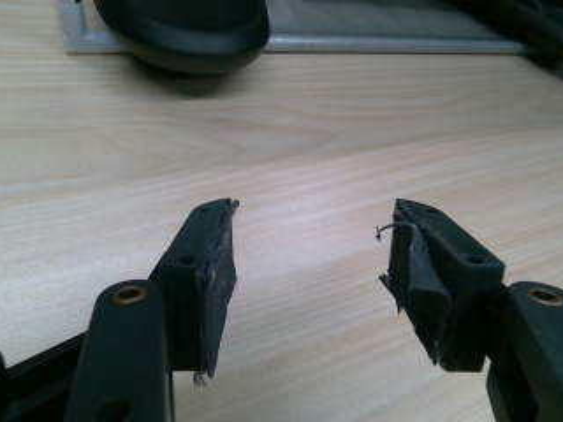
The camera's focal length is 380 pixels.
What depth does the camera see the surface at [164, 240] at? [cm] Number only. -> 15.2
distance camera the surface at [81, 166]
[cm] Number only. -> 16.3
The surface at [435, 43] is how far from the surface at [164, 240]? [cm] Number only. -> 28.2
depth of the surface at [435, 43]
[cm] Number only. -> 31.5
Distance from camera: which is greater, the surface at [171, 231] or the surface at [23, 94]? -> surface at [23, 94]
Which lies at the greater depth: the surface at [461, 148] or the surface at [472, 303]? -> surface at [461, 148]
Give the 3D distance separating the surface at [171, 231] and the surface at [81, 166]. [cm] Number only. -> 5.0
